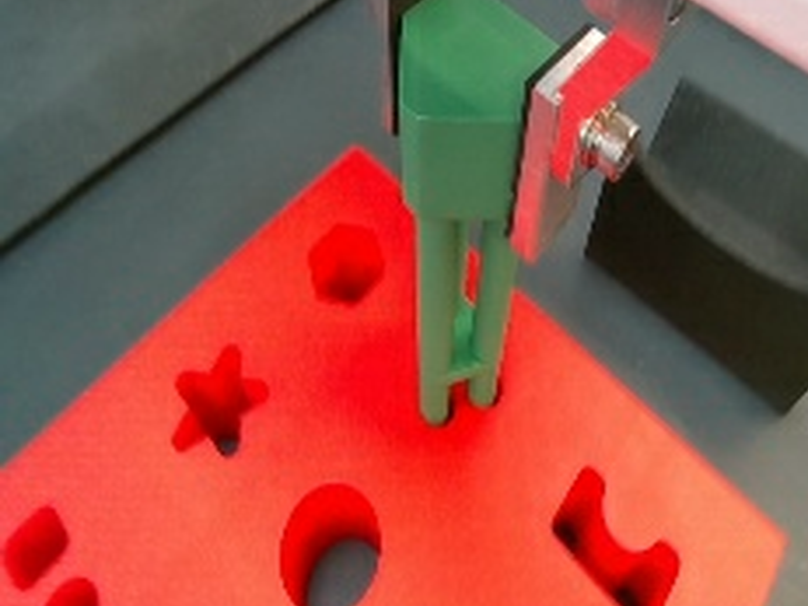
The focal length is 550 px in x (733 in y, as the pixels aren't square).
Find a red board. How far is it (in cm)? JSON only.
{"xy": [550, 548], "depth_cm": 19.2}
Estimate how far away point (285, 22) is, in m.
0.411
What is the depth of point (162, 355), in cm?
22.6
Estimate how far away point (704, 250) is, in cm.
25.6
